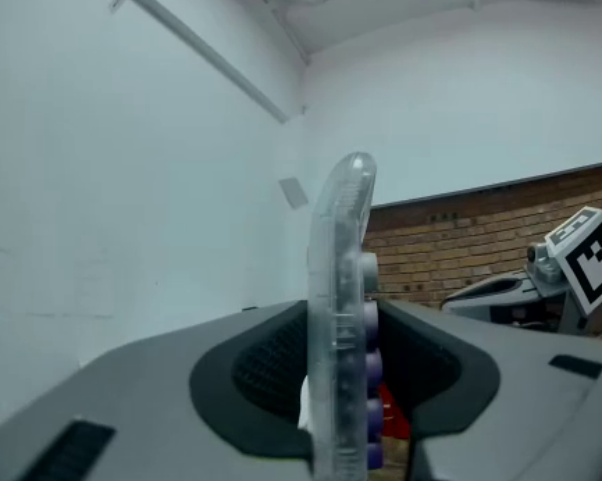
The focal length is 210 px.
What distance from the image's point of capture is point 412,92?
3.847 feet

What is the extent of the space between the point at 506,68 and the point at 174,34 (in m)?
2.218

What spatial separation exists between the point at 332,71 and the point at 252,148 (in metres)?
1.207

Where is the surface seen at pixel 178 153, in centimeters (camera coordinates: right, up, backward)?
(-57.0, 36.7, -86.4)

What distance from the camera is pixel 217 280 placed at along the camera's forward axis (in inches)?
40.42

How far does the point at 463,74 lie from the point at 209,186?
1888mm

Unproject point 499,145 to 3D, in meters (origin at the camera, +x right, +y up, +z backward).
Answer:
(1.240, 0.556, -0.866)

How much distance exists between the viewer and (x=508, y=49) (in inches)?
27.67

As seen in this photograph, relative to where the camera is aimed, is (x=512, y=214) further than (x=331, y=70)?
No

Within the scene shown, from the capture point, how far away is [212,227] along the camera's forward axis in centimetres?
101.6

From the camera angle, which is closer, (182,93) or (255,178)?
(182,93)

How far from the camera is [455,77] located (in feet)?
3.219

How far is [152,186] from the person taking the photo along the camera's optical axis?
2.555ft

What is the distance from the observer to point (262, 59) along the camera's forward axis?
120.3cm

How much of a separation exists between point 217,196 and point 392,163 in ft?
3.620

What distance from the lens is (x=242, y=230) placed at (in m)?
1.175

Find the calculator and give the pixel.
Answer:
[344, 319]

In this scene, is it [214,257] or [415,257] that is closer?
[214,257]
